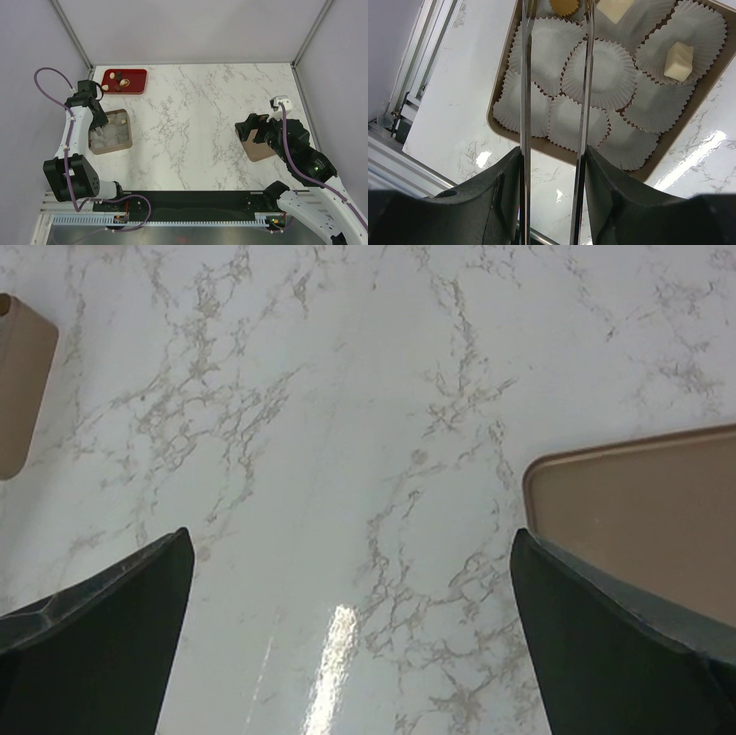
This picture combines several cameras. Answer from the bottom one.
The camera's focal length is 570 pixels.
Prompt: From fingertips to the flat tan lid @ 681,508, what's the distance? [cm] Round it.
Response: 32

